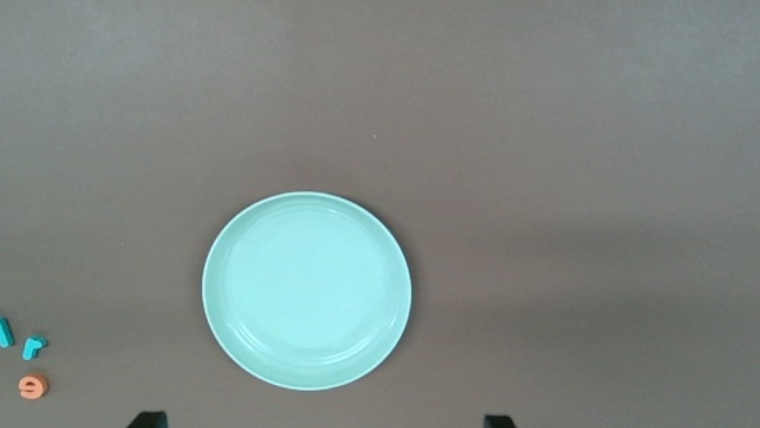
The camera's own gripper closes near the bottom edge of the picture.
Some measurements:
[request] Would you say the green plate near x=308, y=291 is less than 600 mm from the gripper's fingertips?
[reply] Yes
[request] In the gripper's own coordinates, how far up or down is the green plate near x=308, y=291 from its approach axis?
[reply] Down: 41 mm
